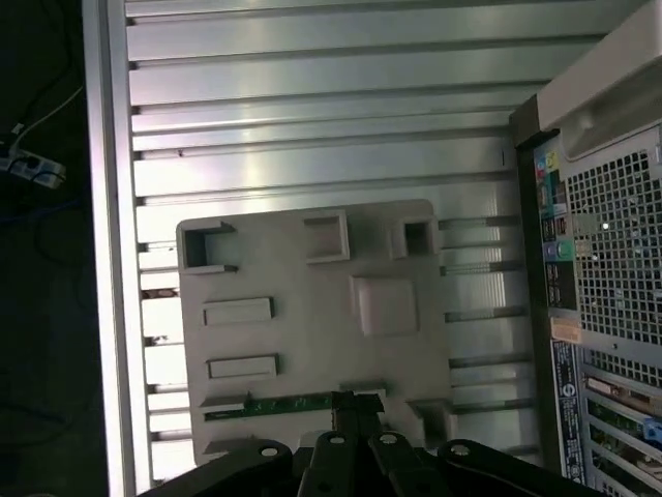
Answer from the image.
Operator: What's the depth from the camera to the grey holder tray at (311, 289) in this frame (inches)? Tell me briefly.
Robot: About 13.4in from the camera.
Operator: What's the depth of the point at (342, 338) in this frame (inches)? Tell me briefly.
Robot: About 13.4in from the camera.
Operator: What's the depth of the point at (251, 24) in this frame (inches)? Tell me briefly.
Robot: About 14.1in from the camera.
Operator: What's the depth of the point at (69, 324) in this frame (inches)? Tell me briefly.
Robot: About 45.1in from the camera.
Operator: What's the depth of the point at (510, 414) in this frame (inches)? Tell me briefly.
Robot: About 13.7in from the camera.
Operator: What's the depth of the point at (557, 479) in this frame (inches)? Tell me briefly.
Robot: About 3.7in from the camera.
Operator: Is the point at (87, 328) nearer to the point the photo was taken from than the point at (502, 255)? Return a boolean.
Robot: False
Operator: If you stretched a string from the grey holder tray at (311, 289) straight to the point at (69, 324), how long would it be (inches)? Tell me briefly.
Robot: Straight line: 43.0in.
